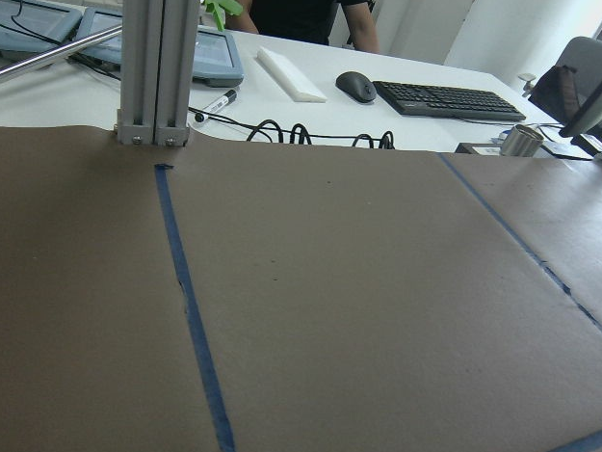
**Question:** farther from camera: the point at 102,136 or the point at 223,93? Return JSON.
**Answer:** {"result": "point at 223,93"}

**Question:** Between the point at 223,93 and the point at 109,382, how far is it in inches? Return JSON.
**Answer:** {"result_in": 25.8}

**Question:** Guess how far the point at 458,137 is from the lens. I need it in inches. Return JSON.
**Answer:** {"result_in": 38.9}

